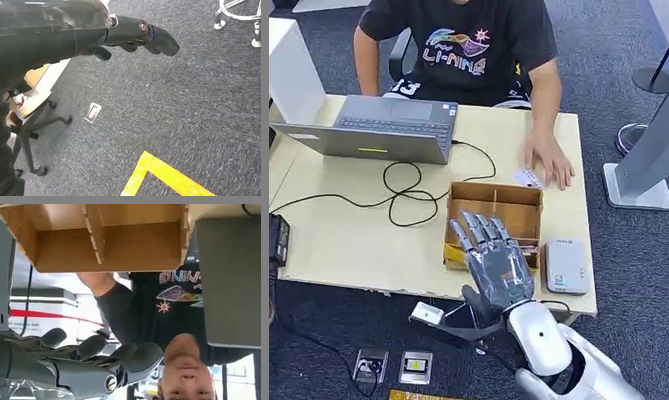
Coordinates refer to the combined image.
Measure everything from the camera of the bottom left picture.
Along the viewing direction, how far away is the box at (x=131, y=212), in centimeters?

~30.9 cm.

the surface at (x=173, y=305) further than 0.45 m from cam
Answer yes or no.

Yes.

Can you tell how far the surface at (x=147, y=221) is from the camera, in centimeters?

~32.3 cm.

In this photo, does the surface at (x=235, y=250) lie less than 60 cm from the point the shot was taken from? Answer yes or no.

Yes.

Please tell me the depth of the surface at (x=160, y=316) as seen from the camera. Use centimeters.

~94.1 cm.

